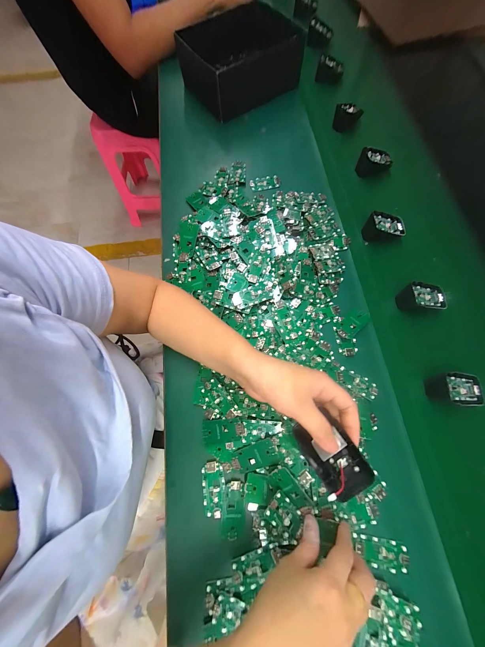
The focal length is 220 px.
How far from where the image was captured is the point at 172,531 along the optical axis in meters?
0.290

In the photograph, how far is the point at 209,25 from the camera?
1.806 ft

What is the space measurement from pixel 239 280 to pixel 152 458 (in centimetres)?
29.5

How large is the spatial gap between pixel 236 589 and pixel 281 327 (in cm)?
33.2

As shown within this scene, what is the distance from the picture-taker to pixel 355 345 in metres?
0.361

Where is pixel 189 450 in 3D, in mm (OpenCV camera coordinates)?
(-75, 181, 315)

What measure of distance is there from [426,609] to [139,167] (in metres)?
2.039

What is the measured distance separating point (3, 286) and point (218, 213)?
1.132 ft

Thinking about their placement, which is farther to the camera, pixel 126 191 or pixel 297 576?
pixel 126 191

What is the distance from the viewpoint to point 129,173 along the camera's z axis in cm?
143.0

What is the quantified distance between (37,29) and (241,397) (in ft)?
3.733

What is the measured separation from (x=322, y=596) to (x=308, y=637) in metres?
0.028

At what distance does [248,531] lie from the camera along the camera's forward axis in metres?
0.284

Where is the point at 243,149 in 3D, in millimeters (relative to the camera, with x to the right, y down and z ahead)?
(4, -515, 659)

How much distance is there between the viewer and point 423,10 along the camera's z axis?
0.733 m

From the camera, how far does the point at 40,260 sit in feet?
0.577

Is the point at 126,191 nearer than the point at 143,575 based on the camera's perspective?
No

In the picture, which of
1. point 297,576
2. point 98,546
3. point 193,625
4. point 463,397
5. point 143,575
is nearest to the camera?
point 98,546

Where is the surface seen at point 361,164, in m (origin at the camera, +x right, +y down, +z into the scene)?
(0.255, -0.339, 0.474)

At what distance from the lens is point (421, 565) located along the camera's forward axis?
273mm

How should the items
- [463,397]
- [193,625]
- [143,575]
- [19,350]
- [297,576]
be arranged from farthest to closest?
[143,575]
[463,397]
[193,625]
[297,576]
[19,350]

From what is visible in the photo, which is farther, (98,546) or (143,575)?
(143,575)

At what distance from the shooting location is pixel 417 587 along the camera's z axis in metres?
0.267
